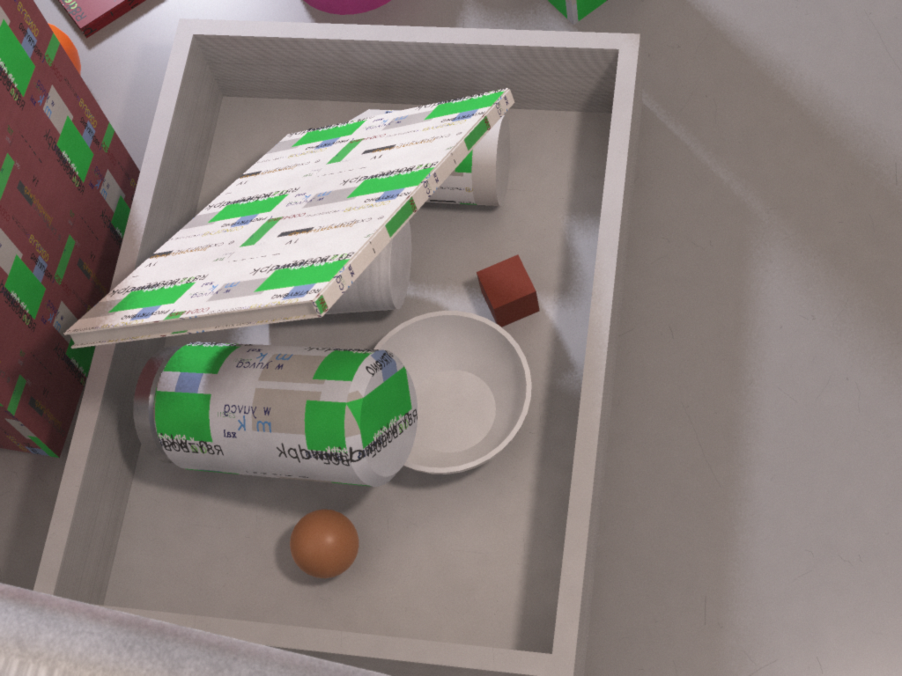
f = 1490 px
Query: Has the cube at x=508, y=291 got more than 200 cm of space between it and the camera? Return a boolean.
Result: False
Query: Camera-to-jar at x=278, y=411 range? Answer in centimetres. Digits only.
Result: 80.9
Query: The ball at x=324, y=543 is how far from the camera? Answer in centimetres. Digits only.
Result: 84.3
